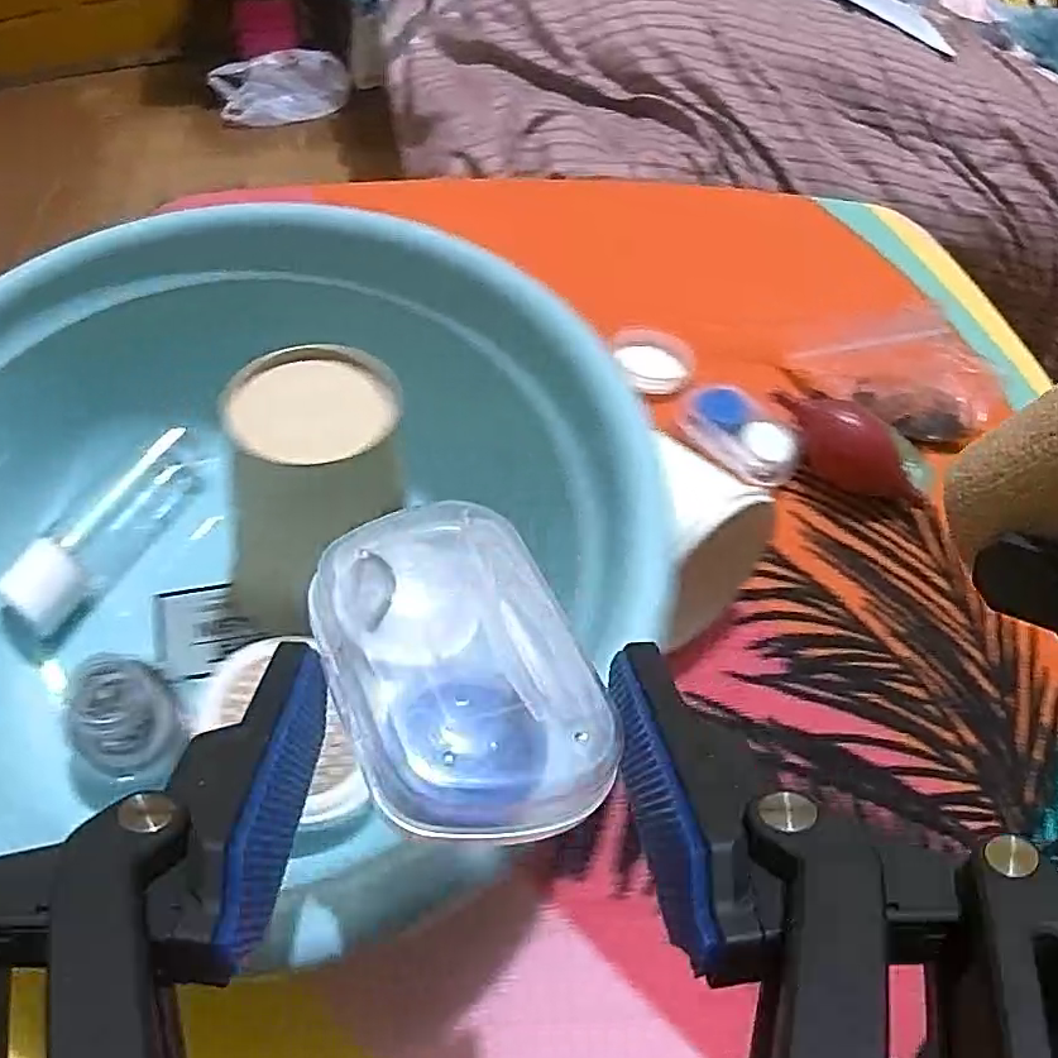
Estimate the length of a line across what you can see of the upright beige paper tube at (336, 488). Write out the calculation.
Physical span ≈ 5.5 cm
Edges: (231, 493), (404, 485)
Apparent span = √((404 - 231)² + (493 - 485)²) = 173 px
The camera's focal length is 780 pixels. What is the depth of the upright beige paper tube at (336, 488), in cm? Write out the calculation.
Depth = focal length · physical span / apparent span = 780 · 5.5 / 173 = 24.8 cm
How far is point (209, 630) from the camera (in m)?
0.273
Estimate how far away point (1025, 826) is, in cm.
22.8
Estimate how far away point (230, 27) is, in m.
1.821
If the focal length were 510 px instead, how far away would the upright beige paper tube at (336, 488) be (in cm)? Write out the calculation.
Depth = focal length · physical span / apparent span = 510 · 5.5 / 173 = 16.2 cm
